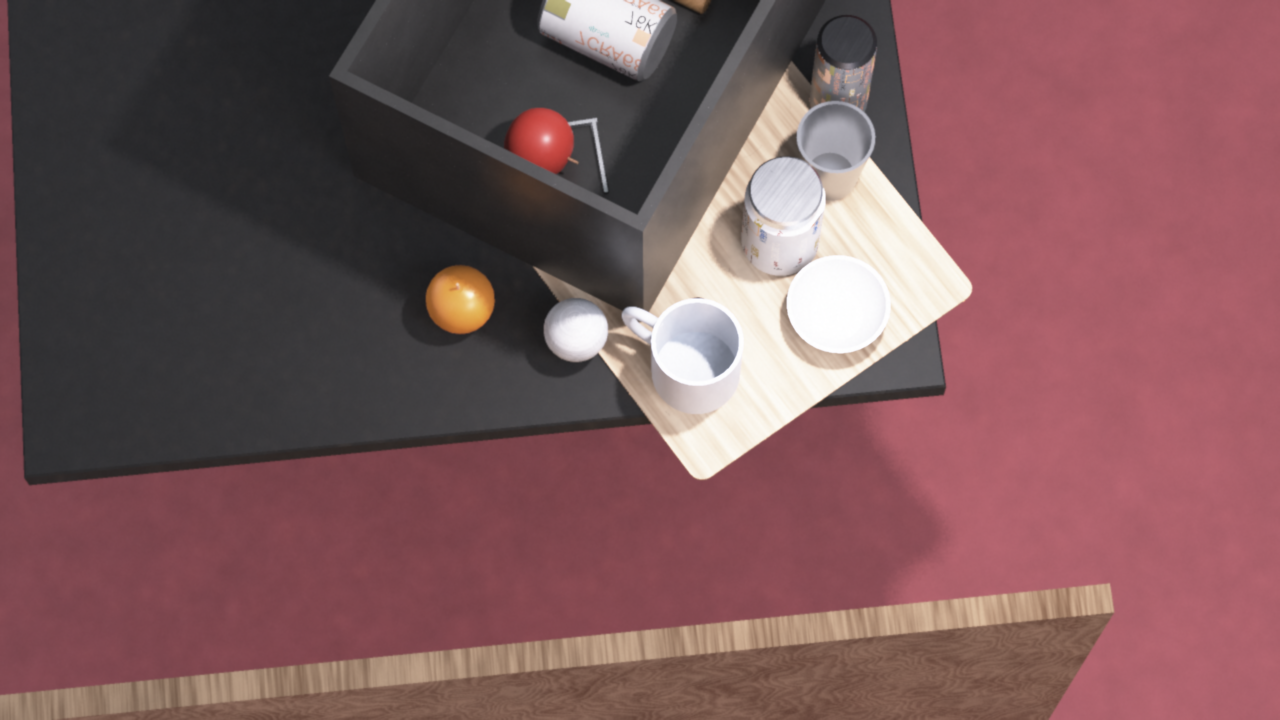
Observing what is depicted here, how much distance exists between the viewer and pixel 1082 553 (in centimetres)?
327.3

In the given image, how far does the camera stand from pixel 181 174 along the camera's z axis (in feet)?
8.794

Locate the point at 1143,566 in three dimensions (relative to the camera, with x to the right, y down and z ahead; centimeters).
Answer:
(56.2, 23.0, 326.8)

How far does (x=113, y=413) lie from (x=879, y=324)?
686 millimetres

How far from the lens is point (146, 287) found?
264.5cm

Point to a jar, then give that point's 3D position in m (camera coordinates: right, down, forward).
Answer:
(782,216), at (0.123, -0.124, 2.529)

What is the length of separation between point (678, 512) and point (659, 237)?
83.3cm

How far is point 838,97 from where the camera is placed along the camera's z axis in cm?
262.4

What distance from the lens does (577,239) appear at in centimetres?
252.0

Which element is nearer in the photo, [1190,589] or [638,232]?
[638,232]

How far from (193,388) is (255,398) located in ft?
0.186

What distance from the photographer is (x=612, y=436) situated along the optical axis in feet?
10.892

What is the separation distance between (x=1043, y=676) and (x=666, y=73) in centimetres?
80.6

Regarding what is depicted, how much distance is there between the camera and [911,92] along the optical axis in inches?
136.10

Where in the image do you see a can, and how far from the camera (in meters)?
(843, 62), 2.564 meters

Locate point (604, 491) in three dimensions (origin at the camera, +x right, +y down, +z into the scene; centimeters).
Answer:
(-4.0, 14.8, 329.9)

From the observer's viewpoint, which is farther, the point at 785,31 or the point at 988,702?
the point at 785,31

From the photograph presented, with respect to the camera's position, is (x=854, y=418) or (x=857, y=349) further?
(x=854, y=418)

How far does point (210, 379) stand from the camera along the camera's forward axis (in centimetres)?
261.6
